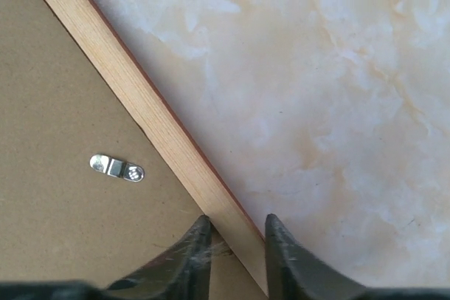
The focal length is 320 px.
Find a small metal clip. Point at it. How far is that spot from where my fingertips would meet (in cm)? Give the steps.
Where the fingertips would meet: pixel (239, 223), depth ≈ 14.9 cm
Small metal clip: pixel (108, 165), depth ≈ 14.4 cm
Forward = object depth − fingertip depth = 14.4 − 14.9 = -0.5 cm
Right of the fingertips ≈ -6.0 cm
Down from the fingertips ≈ -2.7 cm
Total distance = √(forward² + right² + down²) = √((-0.5)² + (-6.0)² + (-2.7)²) = 6.6 cm
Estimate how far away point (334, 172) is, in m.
0.16
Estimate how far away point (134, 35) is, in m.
0.14
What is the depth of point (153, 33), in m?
0.15
